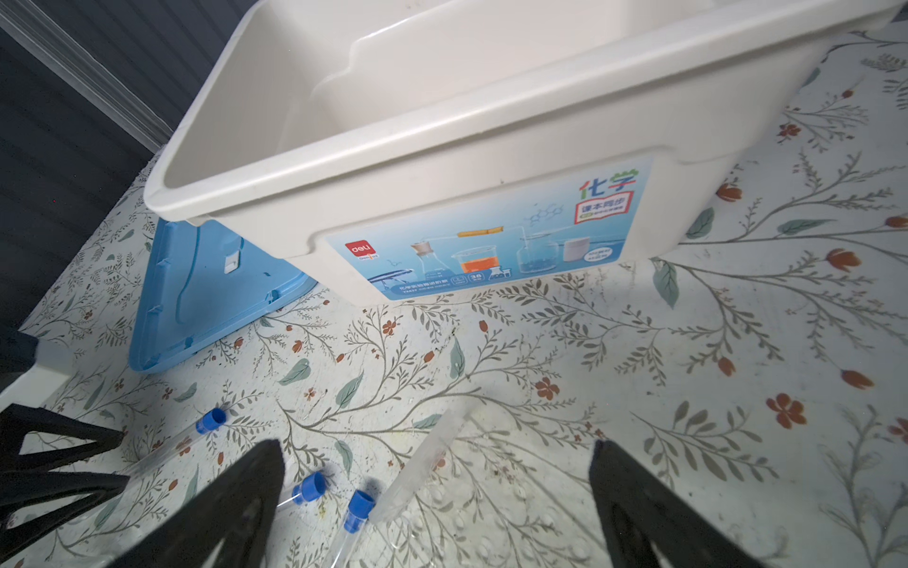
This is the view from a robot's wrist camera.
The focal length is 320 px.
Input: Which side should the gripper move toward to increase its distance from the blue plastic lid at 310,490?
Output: right
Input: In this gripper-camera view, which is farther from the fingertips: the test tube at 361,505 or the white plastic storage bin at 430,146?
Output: test tube
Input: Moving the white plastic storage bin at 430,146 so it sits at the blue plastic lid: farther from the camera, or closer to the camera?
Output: farther
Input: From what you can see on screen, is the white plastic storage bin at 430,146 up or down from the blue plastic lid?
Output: up
